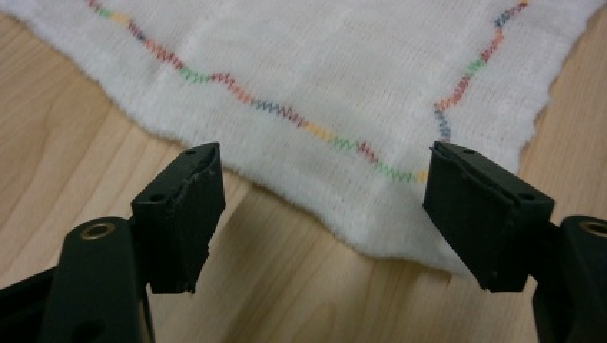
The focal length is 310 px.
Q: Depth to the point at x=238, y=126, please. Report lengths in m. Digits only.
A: 0.123
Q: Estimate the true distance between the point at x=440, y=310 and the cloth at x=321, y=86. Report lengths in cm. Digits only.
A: 9.5
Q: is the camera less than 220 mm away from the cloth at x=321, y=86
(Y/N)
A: Y.
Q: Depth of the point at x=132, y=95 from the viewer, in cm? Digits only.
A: 12.7
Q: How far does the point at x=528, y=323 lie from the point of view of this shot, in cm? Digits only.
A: 10.0
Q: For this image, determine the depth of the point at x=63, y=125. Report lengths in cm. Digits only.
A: 12.2
